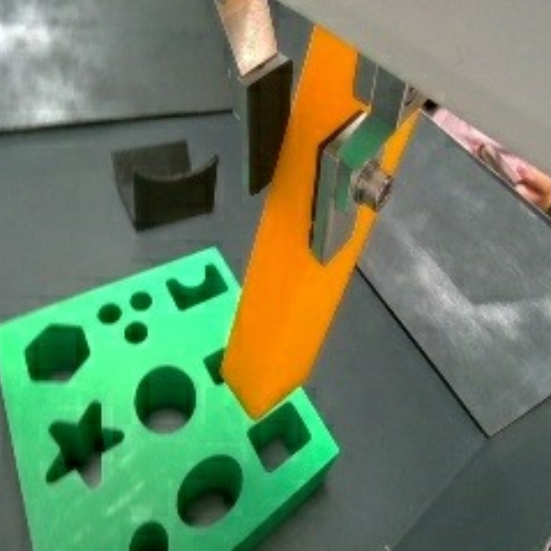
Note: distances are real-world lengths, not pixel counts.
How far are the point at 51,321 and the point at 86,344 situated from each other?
0.113ft

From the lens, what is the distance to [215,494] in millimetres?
328

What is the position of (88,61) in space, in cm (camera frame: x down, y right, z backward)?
(-27.6, -32.0, -61.2)

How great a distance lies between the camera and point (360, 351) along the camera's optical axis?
472mm

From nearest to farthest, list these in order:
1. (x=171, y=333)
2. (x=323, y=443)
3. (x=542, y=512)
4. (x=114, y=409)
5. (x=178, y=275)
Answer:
(x=542, y=512) < (x=114, y=409) < (x=323, y=443) < (x=171, y=333) < (x=178, y=275)

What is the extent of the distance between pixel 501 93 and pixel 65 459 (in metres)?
0.365

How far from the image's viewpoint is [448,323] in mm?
486

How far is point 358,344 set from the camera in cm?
47.9

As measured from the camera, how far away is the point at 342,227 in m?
0.131

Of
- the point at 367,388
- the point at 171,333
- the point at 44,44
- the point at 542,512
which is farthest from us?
the point at 44,44

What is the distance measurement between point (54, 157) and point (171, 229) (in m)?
0.211

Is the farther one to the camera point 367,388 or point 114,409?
point 367,388

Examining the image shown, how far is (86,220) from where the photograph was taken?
1.606ft

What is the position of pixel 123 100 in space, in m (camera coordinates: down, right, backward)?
(-0.236, -0.273, -0.643)

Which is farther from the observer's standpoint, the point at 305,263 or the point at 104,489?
the point at 104,489

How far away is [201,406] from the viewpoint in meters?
0.321

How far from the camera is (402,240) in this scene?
54.3 cm

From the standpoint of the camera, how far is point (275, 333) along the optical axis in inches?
6.60

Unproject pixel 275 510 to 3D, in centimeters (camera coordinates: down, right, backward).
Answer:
(14.2, 0.0, -28.7)

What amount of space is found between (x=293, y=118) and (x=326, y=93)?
1.6cm

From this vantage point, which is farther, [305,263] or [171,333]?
[171,333]

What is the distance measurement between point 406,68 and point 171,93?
2.320 ft

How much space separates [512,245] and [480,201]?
0.209 feet
